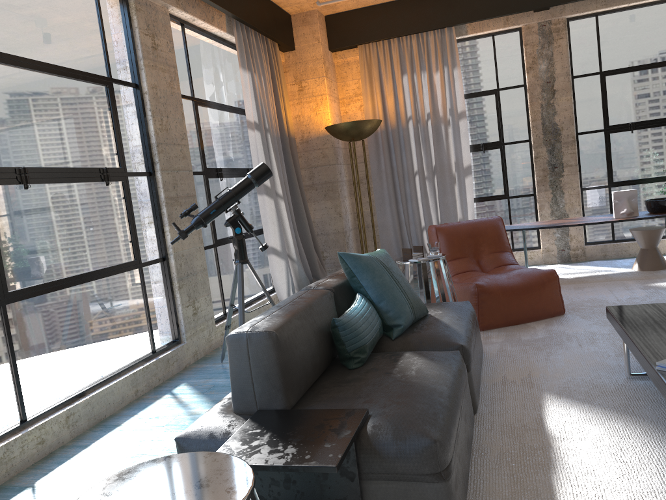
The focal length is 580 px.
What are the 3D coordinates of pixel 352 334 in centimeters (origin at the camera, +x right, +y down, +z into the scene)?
(9, 37, 251)

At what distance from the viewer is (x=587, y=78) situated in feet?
21.0

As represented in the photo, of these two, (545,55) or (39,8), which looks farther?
(545,55)

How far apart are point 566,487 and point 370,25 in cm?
580

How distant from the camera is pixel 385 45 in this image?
22.2 feet

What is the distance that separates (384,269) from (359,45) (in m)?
4.54

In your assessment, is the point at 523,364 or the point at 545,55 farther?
the point at 545,55

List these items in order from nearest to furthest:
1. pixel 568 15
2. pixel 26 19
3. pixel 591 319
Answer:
1. pixel 26 19
2. pixel 591 319
3. pixel 568 15

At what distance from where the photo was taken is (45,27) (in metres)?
3.31

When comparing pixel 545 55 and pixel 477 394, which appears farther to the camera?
pixel 545 55

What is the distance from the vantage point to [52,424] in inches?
118

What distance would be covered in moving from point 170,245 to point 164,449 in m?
1.76

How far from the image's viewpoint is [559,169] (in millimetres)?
6515

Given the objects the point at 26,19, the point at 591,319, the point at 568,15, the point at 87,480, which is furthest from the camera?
the point at 568,15

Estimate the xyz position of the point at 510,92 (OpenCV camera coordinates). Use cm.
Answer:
(204, -181, 663)

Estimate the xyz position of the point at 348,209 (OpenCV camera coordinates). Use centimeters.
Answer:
(20, -49, 709)

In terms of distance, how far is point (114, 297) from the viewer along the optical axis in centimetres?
367

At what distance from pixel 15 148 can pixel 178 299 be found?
1.62m

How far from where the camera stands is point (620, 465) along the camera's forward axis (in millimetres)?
2151

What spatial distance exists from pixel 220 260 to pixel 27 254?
83.2 inches

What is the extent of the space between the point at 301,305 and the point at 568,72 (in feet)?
17.1

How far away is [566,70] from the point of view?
6.36 meters

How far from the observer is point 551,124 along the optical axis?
21.2 feet
